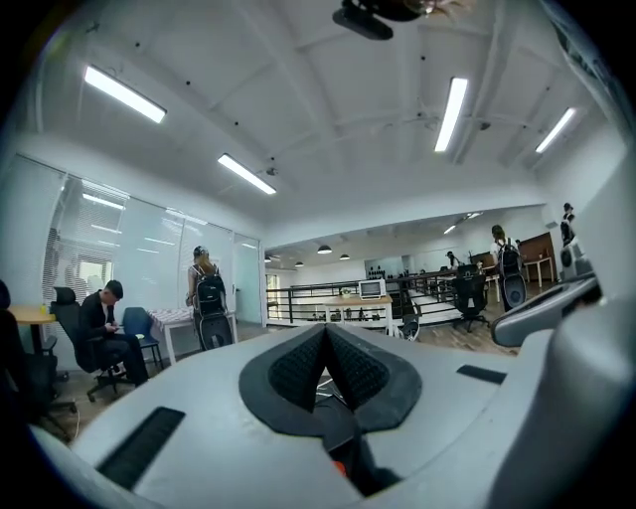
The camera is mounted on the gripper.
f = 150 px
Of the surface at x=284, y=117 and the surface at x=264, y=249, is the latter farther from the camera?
yep
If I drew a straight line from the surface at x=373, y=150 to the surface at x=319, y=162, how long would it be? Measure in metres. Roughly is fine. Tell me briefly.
roughly 1.2 m
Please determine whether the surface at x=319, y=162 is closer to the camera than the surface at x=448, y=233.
yep
